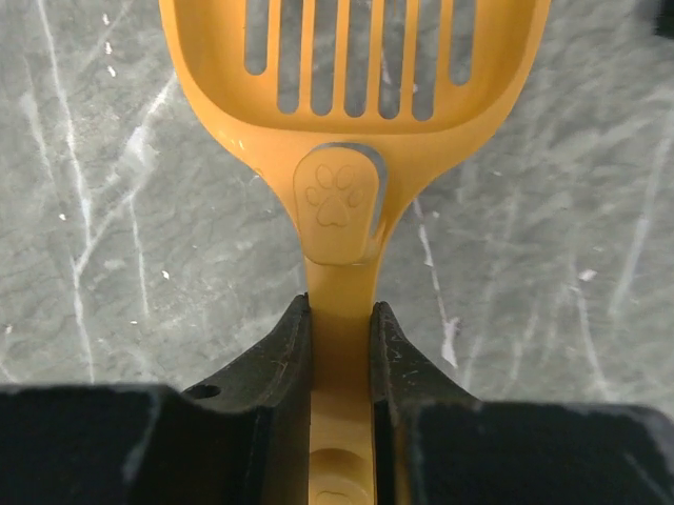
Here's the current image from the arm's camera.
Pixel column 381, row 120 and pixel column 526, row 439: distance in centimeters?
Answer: 11.5cm.
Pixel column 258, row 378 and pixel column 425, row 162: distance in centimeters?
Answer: 7.2cm.
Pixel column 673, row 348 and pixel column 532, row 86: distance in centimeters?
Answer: 18.8cm.
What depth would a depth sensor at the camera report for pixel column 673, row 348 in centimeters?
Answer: 26.5cm.
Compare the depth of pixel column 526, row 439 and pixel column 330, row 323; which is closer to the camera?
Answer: Pixel column 526, row 439.
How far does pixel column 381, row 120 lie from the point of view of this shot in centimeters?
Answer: 13.4cm.
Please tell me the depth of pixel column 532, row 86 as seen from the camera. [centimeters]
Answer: 20.9cm.
